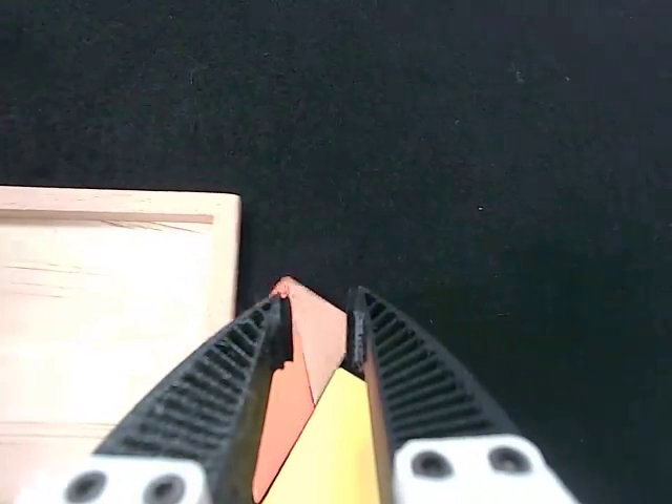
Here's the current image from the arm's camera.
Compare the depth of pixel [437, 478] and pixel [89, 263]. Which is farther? Pixel [89, 263].
